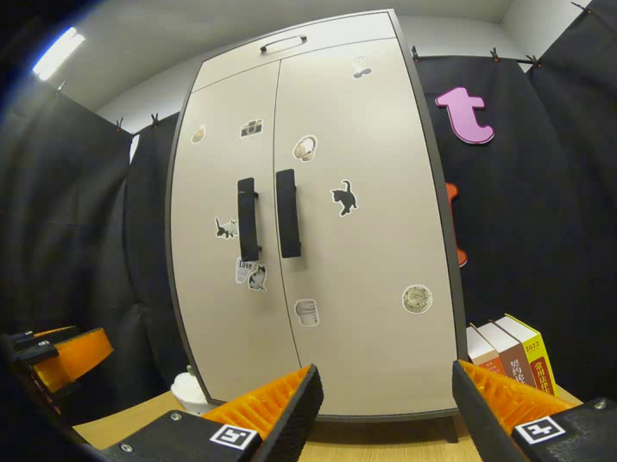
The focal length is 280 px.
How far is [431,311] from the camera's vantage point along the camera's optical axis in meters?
0.366

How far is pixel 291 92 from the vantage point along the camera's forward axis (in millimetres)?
497

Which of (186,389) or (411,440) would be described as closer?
(411,440)

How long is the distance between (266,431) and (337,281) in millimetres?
346

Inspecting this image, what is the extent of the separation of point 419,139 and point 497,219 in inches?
21.98

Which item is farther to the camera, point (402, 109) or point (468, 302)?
point (468, 302)

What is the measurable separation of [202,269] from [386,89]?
1.700ft

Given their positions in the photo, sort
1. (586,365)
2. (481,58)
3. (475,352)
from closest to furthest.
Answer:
(475,352)
(586,365)
(481,58)

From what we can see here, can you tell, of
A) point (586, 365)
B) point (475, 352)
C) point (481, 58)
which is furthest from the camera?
point (481, 58)

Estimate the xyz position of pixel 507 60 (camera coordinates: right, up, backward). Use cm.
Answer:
(81.4, 91.2, -77.2)

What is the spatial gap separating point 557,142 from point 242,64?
1.091 metres

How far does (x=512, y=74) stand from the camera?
2.469 ft

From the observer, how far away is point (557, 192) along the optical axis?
0.648 meters

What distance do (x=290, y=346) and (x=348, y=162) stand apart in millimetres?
368

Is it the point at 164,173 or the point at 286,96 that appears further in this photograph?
the point at 164,173

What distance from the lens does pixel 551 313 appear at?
61.0cm

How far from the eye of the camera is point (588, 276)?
0.558 metres

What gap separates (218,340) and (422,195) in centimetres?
49.0

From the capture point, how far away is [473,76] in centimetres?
83.0

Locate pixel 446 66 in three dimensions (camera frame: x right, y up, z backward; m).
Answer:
(0.530, 0.824, -0.884)

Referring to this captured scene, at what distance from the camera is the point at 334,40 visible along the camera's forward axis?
1.639 ft

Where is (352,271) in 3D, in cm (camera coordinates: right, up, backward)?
(6.6, -7.1, -41.5)

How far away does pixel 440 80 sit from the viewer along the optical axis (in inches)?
34.46
